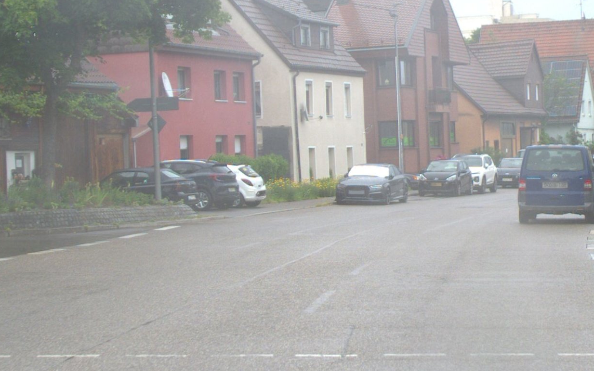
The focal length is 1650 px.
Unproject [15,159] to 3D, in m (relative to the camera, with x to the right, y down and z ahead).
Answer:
(-7.96, -0.72, 46.94)

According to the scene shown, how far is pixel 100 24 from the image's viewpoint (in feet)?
130

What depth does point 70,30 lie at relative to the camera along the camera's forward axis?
3967cm

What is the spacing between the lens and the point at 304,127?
66899 millimetres

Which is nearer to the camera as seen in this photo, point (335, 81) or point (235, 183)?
point (235, 183)

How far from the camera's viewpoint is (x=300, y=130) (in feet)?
220

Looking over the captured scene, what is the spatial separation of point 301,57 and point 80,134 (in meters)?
18.1

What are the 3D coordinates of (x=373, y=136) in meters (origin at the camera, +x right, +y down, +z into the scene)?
(3.44, -2.21, 74.45)

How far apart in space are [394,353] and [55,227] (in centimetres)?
2364

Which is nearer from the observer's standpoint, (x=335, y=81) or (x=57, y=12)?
(x=57, y=12)

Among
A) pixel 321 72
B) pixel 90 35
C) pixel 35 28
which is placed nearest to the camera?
pixel 35 28

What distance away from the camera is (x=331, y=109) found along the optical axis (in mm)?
69606

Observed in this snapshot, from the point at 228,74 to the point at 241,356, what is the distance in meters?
47.3

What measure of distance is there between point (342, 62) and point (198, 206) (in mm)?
29507

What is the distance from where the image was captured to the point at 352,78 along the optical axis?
7207cm

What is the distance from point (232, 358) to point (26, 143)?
34.7 metres

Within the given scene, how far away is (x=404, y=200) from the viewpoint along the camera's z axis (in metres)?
58.7

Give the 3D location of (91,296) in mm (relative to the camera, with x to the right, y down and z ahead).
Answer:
(-2428, 1302, 19623)

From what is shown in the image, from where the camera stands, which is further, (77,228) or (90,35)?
(90,35)

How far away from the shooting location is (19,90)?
46.6 meters

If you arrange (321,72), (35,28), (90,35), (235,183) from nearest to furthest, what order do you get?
1. (35,28)
2. (90,35)
3. (235,183)
4. (321,72)

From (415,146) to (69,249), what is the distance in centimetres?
4279

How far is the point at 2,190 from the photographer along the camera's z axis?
126 feet
